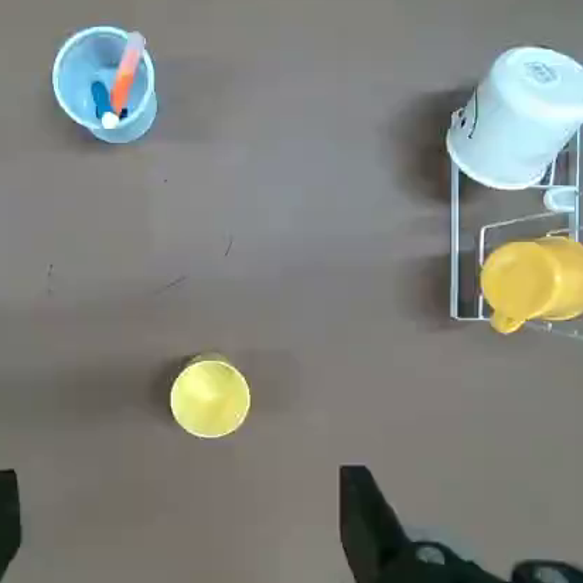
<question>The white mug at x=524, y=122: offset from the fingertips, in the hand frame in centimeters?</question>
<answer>Right 25.7 centimetres, up 14.6 centimetres and forward 30.1 centimetres.</answer>
